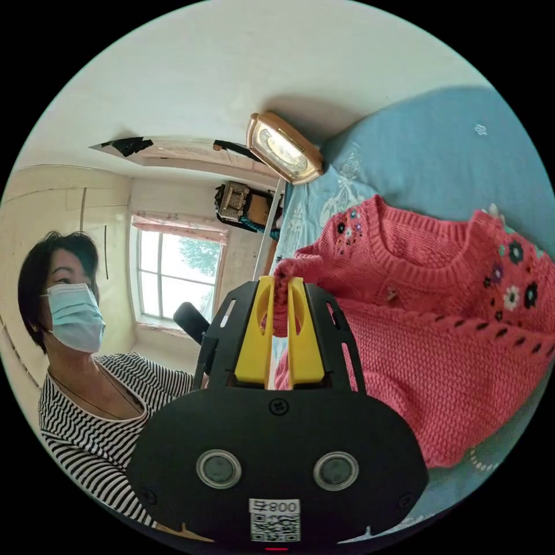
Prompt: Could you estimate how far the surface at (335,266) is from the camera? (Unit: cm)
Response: About 36.6 cm

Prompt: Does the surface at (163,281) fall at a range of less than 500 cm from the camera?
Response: Yes

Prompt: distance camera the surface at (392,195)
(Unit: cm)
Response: About 24.4 cm

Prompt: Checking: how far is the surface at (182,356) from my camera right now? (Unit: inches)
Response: About 145.4 in

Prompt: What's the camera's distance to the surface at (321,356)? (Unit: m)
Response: About 0.068 m

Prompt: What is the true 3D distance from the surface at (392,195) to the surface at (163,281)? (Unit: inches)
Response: About 174.3 in

